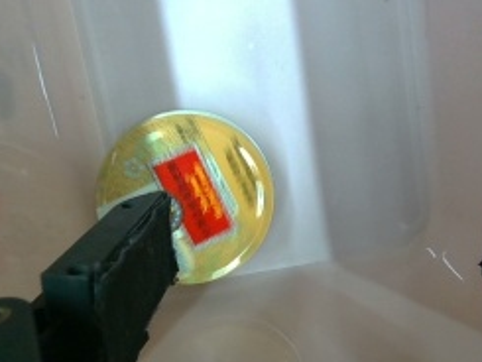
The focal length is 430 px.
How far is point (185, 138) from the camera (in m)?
0.170
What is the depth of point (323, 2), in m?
0.187
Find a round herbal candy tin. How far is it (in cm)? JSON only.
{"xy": [185, 154], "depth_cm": 17.0}
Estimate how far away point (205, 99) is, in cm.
19.1
